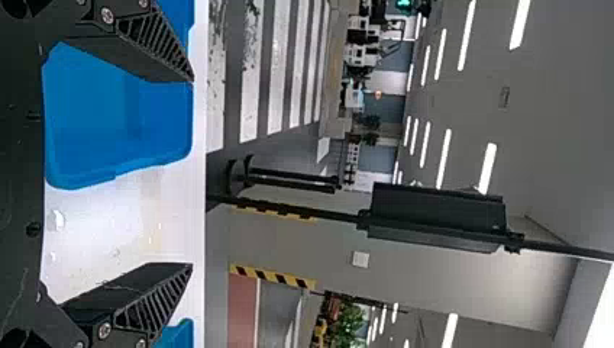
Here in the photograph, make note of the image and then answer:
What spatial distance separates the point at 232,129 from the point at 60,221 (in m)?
2.271

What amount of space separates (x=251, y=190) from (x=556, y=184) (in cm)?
264.7

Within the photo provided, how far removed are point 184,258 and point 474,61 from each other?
5.857 m

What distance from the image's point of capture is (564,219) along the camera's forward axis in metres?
2.478

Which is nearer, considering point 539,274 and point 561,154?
point 539,274

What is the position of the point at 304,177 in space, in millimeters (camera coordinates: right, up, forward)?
(-23, -43, 2835)

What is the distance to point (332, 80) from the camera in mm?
7197

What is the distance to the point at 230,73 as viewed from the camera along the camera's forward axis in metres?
2.417

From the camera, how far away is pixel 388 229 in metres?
1.799

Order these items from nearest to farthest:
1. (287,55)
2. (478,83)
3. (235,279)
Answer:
(235,279) → (287,55) → (478,83)

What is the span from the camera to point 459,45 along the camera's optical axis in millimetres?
6311

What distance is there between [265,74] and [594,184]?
9.379ft

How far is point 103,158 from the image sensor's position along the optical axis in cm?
37.4

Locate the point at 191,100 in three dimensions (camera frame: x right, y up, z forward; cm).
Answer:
(-18.2, 11.4, 49.4)

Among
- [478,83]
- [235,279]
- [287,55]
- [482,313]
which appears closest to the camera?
[482,313]

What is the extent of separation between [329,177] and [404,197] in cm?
113.3

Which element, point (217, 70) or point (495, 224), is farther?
point (217, 70)

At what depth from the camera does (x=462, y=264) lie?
2.442m

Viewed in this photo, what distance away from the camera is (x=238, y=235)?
2.758 metres

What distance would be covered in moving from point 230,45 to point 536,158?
296.4 centimetres

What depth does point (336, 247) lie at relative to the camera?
2.611m

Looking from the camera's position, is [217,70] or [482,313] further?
[482,313]

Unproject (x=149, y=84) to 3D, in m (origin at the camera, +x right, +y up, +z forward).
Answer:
(-0.240, 0.134, 0.474)
